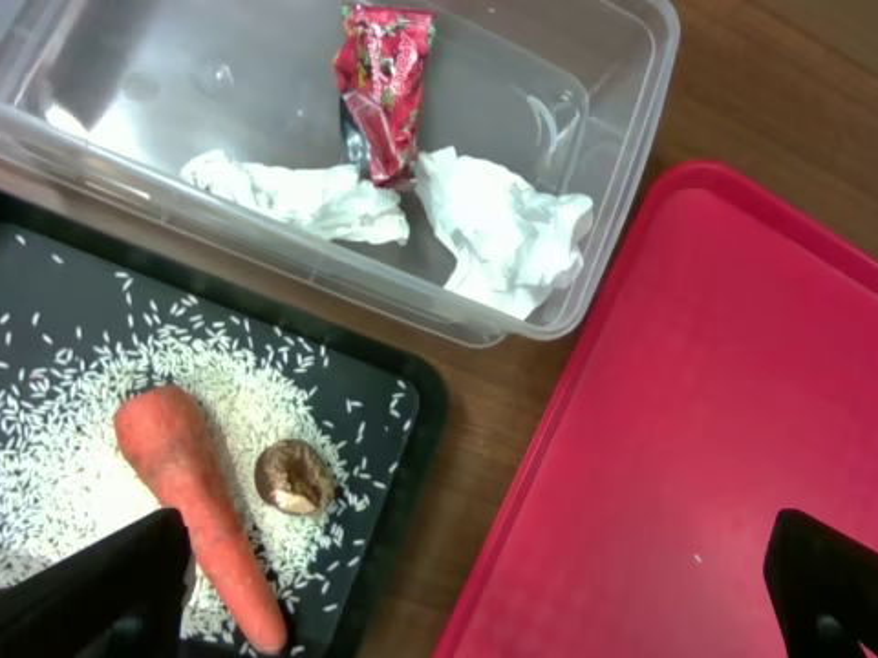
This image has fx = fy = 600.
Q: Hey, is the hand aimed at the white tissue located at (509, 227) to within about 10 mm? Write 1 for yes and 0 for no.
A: 0
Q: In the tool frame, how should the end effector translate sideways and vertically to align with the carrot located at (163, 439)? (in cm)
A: left by 15.0 cm / down by 9.6 cm
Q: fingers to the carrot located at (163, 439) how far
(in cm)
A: around 23.6 cm
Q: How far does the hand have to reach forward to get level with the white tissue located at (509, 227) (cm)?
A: around 23.3 cm
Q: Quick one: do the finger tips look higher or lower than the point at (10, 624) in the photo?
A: higher
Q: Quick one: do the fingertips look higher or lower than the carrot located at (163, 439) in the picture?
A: lower
